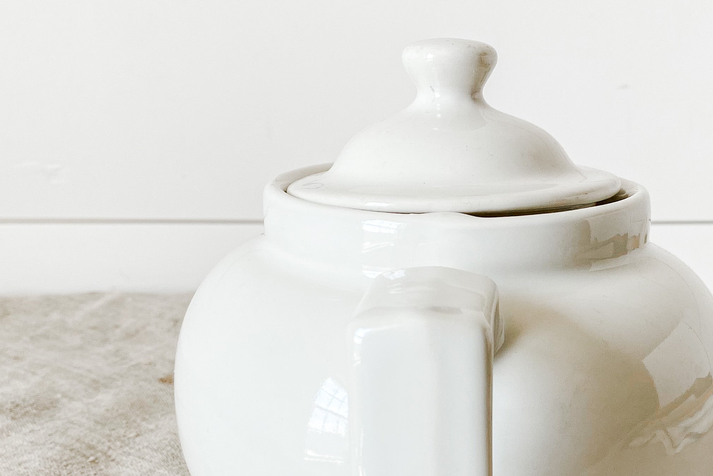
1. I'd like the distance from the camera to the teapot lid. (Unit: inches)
14.3
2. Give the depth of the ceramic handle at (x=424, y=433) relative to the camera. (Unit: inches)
11.9
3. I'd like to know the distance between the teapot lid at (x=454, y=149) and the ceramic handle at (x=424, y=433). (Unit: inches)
4.0
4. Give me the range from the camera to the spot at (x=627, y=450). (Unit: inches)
13.4
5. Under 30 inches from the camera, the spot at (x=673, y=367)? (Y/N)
Y
